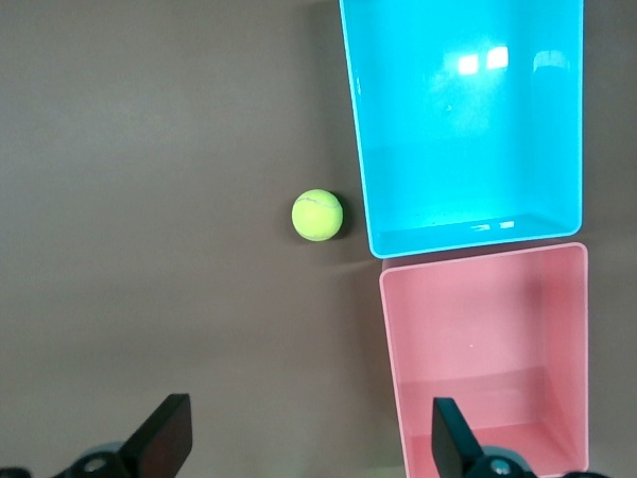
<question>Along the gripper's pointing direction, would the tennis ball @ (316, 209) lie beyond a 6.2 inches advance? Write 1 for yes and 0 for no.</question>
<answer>1</answer>
